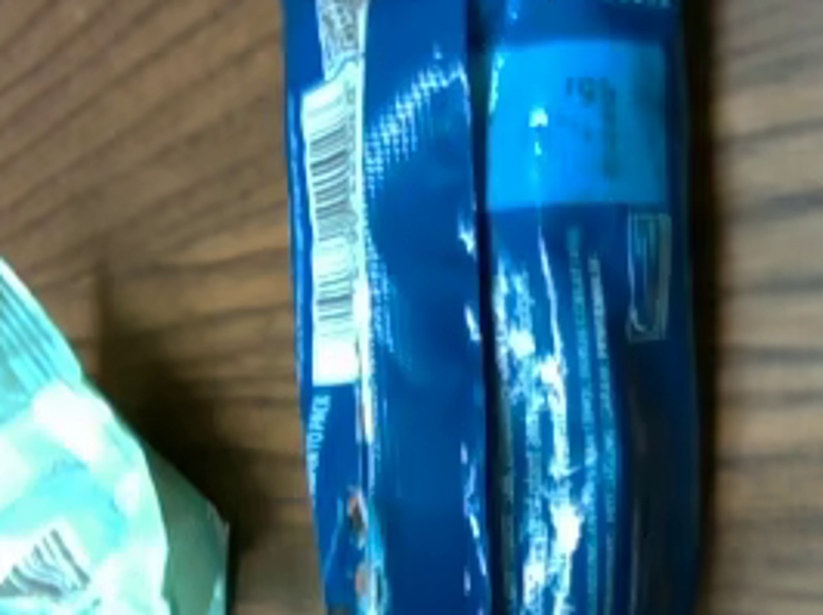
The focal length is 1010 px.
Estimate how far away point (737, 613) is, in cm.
13.2
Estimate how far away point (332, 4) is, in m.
0.12
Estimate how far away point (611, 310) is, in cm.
10.9
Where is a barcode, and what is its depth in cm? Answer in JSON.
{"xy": [335, 196], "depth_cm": 11.8}
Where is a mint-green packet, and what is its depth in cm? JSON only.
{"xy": [60, 545], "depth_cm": 17.0}
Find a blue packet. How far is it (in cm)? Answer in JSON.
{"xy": [487, 122], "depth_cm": 10.8}
